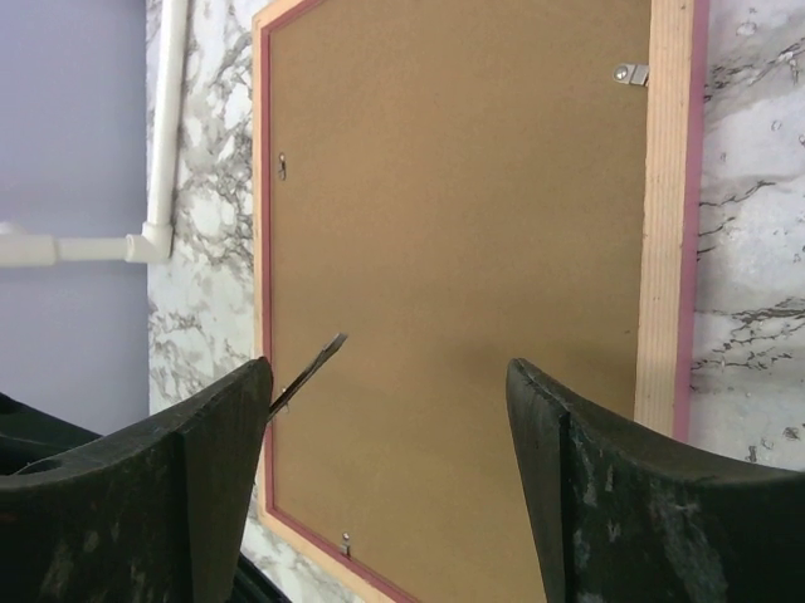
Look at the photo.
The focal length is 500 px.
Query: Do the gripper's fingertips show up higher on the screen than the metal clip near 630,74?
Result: no
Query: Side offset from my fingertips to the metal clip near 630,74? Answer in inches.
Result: 4.0 in right
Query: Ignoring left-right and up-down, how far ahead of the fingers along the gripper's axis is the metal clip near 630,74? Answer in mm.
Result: 125 mm
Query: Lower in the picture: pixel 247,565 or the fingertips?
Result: pixel 247,565
